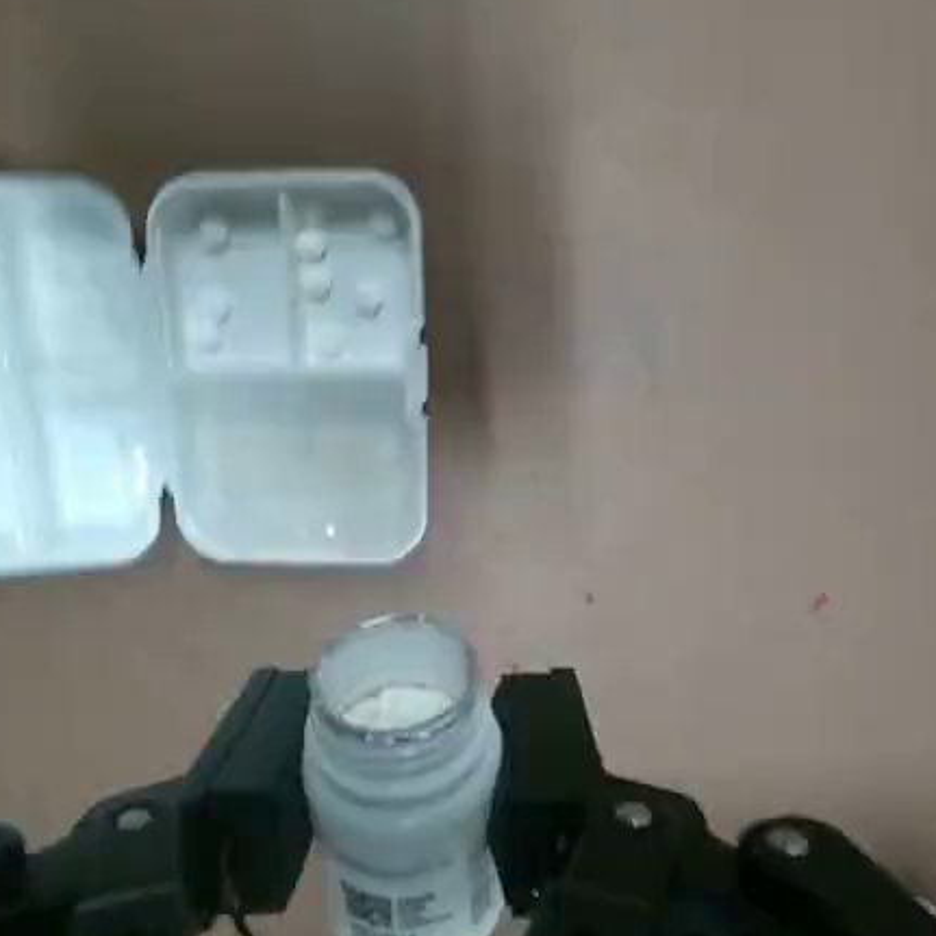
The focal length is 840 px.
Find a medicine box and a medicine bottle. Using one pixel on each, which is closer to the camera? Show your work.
Medicine box: at (287, 472), depth: about 24.2 cm
Medicine bottle: at (396, 806), depth: about 11.0 cm
Comparison: 11.0 < 24.2
Answer: medicine bottle
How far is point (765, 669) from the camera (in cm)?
28.7
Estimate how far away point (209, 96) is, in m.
0.231
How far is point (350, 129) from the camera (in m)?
0.235
